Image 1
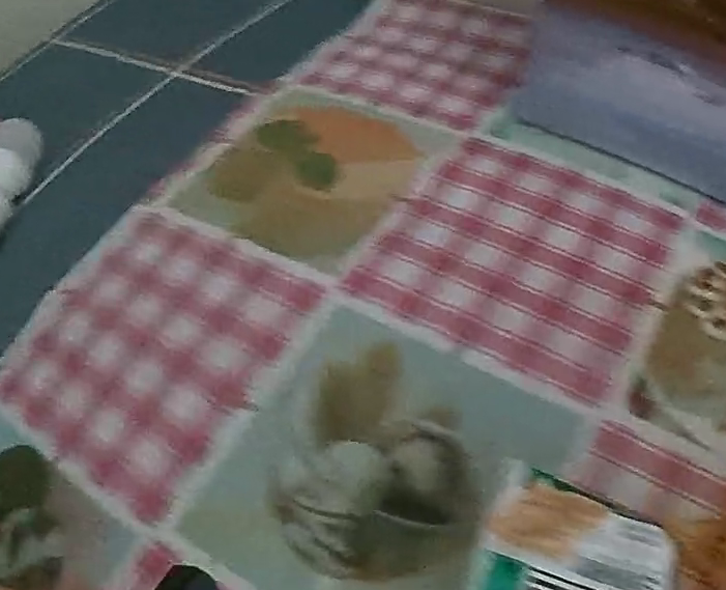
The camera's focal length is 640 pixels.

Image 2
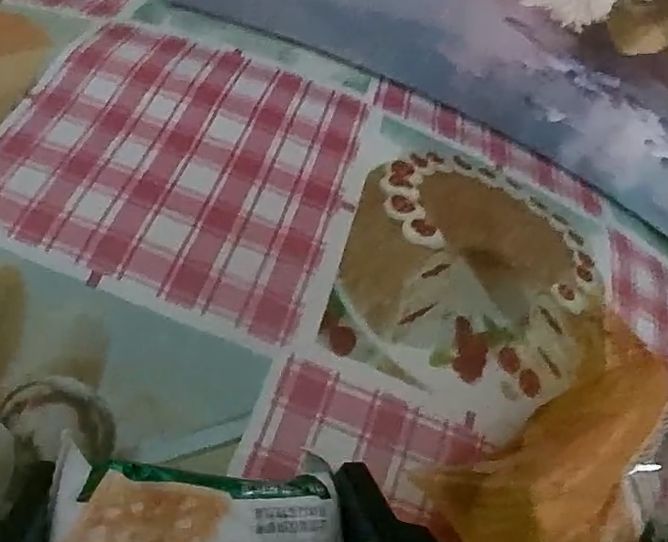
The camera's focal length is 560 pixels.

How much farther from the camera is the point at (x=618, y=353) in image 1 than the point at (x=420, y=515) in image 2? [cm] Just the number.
8.9
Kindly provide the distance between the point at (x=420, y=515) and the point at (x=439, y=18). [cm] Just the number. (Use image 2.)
19.3
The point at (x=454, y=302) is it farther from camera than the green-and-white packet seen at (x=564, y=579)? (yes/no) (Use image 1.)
yes
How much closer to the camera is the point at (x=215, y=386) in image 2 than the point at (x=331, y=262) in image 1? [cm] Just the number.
13.4
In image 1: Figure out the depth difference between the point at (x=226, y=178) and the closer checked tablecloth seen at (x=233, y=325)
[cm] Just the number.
6.1
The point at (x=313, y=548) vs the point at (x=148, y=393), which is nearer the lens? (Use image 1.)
point at (x=313, y=548)
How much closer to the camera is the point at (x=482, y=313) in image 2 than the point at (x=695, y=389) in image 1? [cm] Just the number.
3.0
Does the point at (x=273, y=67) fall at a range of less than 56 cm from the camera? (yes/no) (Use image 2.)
yes
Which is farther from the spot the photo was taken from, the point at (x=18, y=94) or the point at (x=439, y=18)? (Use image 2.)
point at (x=439, y=18)
